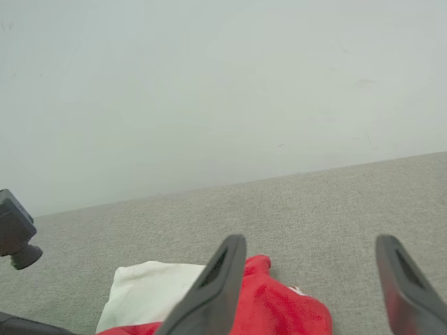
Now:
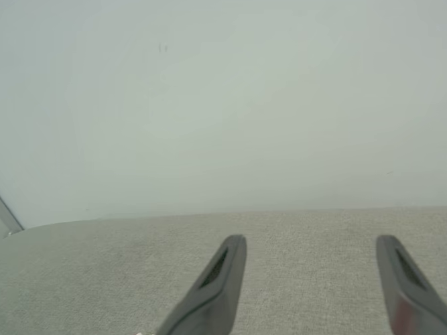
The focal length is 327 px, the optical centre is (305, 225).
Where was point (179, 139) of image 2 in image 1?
[45, 130]
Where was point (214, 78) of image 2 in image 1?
[72, 57]
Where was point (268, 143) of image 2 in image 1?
[148, 125]
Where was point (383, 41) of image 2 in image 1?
[250, 7]
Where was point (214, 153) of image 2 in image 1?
[89, 141]
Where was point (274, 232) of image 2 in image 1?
[152, 215]
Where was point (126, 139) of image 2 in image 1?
out of view
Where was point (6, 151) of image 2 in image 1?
out of view
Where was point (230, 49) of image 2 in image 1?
[85, 22]
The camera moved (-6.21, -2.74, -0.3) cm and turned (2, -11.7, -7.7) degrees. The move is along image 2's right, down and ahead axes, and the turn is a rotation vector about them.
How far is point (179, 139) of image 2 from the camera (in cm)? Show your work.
Same point in image 1: (45, 130)
Lens distortion: too large to triangulate
Estimated depth ≈ 67.2 cm
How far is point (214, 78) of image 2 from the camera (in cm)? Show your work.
Same point in image 1: (72, 57)
Lens distortion: too large to triangulate
Estimated depth ≈ 59.3 cm
